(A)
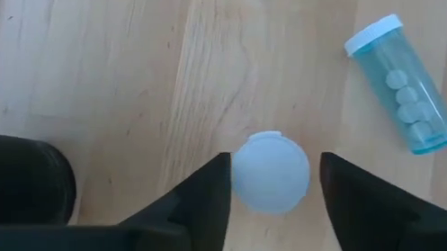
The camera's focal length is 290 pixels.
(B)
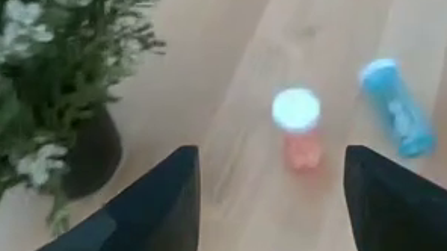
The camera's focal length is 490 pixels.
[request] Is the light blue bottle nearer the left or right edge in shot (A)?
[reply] right
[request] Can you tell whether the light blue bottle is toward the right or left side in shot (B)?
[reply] right
